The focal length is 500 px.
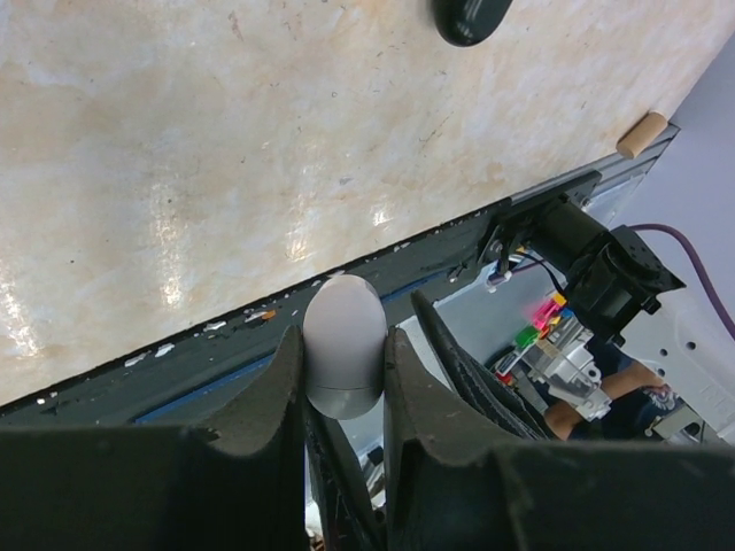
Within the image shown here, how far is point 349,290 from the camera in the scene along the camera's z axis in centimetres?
13.8

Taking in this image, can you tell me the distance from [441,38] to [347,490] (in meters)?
0.217

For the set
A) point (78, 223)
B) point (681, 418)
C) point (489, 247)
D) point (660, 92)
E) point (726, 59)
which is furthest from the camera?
point (681, 418)

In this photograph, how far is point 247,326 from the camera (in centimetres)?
31.8

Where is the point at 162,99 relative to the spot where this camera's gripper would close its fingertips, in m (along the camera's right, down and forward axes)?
(-0.069, -0.083, 0.027)

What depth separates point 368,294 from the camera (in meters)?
0.139

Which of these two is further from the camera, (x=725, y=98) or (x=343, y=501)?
(x=725, y=98)

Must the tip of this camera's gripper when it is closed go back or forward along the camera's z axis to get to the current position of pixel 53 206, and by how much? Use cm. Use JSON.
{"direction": "forward", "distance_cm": 2.7}

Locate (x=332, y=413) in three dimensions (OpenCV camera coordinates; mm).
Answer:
(-10, 38, 136)

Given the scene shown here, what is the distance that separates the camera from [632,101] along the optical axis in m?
0.502

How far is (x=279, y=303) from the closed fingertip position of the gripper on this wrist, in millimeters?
183

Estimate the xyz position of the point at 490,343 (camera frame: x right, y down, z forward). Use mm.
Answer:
(213, 119, 867)

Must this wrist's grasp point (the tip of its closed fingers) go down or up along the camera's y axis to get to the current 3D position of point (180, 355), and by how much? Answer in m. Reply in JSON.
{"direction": "down", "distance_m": 0.028}

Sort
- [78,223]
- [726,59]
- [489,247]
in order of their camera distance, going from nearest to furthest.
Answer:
[78,223] < [489,247] < [726,59]

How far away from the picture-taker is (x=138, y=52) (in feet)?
0.524

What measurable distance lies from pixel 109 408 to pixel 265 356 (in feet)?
0.367

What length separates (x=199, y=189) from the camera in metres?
0.217

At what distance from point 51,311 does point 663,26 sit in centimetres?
49.9

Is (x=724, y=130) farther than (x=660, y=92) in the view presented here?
Yes

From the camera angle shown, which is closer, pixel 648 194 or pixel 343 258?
pixel 343 258

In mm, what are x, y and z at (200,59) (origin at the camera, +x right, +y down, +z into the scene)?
(-60, -78, 176)

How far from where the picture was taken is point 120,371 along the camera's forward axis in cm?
26.4

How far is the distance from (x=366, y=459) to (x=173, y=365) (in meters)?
0.576

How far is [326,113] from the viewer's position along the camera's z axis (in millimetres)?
235

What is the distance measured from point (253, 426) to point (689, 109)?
0.782 m

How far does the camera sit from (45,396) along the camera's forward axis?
9.51 inches

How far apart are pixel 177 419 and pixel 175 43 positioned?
0.249 m
